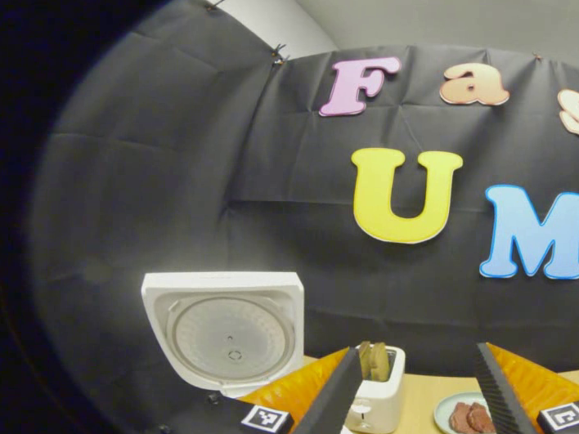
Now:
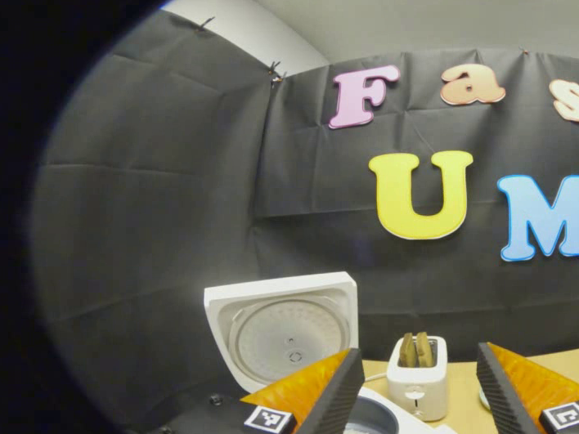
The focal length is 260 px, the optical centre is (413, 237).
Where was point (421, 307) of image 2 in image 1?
[388, 314]
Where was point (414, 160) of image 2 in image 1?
[399, 157]
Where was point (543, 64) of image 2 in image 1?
[555, 72]
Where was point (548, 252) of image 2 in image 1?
[531, 271]
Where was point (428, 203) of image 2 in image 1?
[408, 205]
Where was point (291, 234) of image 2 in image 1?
[264, 223]
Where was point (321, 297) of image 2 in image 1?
[263, 297]
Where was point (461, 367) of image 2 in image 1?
[421, 380]
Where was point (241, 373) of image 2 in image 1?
[183, 367]
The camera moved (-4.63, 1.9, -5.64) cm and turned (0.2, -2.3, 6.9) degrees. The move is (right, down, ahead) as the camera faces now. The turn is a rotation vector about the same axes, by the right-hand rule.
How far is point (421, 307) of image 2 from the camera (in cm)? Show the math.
Same point in image 1: (388, 314)
Lens distortion: too large to triangulate
Depth ~ 88.1 cm
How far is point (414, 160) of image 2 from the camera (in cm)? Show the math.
Same point in image 1: (399, 157)
Lens distortion: too large to triangulate
Depth ~ 87.2 cm
